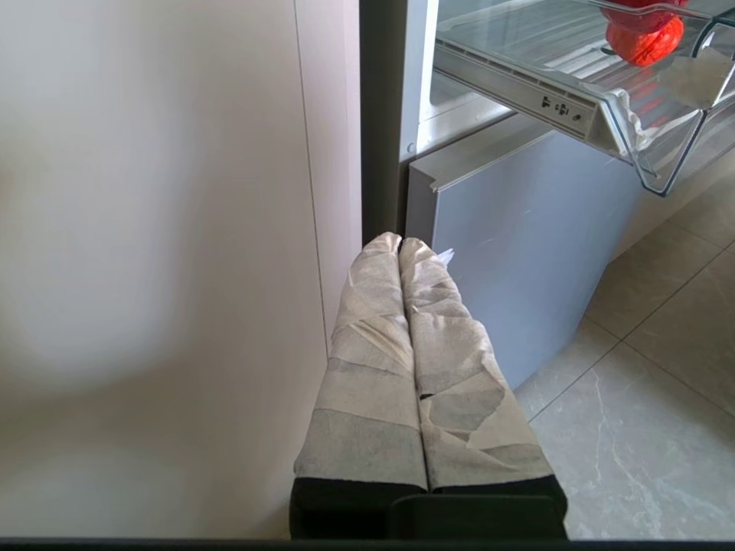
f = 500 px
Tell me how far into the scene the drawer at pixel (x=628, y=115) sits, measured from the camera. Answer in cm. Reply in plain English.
In this image, the depth of the drawer at pixel (x=628, y=115) is roughly 44.0 centimeters.
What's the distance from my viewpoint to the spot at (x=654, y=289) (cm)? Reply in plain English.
Measured from the camera, the spot at (x=654, y=289) is 149.7 centimeters away.
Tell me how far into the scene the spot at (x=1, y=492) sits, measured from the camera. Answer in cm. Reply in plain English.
Along the camera's viewing axis, the spot at (x=1, y=492) is 47.5 centimeters out.
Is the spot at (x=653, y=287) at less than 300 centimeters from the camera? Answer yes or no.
yes
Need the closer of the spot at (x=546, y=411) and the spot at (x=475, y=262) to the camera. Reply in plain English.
Measured from the camera, the closer of the spot at (x=546, y=411) and the spot at (x=475, y=262) is the spot at (x=475, y=262).
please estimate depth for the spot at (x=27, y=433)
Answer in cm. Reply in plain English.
The distance between the lens and the spot at (x=27, y=433) is 45.5 centimeters.
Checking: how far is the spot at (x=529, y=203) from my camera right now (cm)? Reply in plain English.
The estimated depth of the spot at (x=529, y=203) from the camera is 67.7 centimeters.
